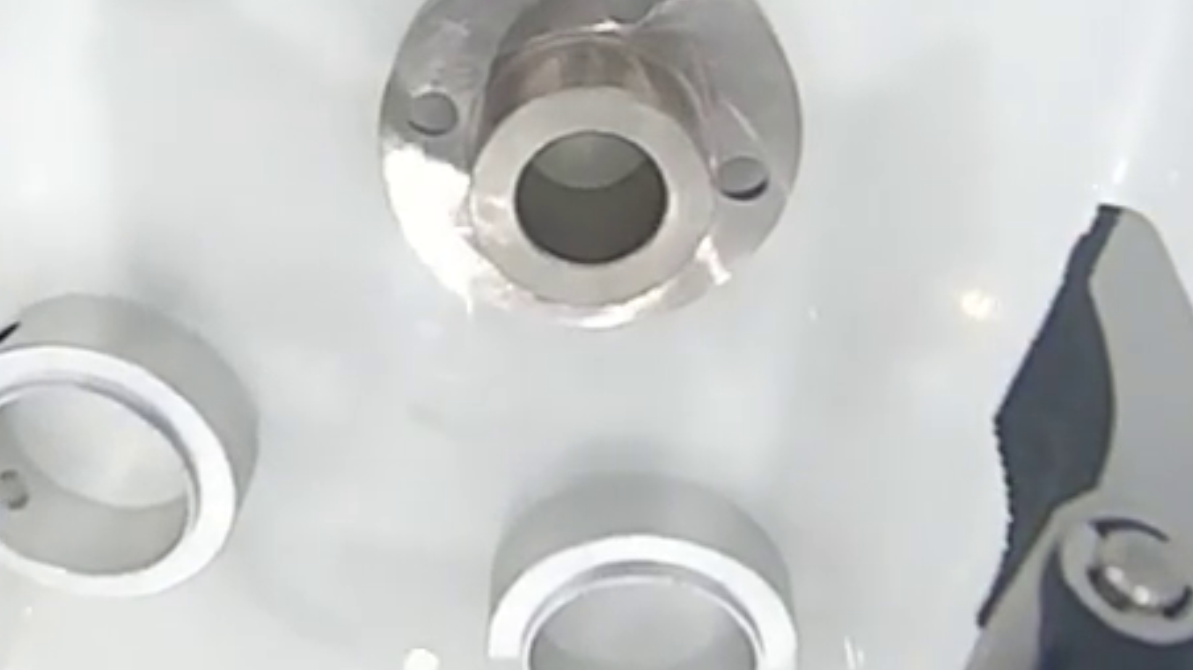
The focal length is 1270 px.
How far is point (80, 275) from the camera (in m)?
0.20
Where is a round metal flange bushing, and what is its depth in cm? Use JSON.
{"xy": [587, 98], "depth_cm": 14.8}
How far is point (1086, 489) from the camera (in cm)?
9.5
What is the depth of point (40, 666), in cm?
23.2
